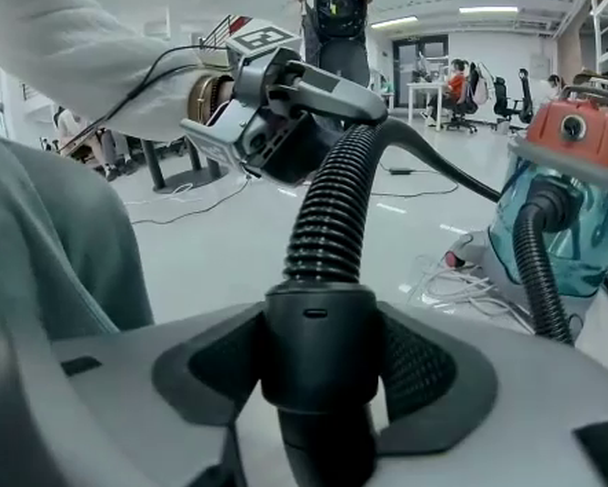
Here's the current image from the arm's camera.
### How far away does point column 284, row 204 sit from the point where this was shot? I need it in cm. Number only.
92.4

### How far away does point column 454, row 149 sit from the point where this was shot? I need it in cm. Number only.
164.7

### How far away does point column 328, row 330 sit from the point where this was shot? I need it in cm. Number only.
8.1

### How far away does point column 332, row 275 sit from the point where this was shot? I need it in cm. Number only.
8.8

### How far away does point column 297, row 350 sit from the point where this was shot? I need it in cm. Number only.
8.2

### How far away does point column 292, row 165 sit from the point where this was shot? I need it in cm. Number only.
21.0

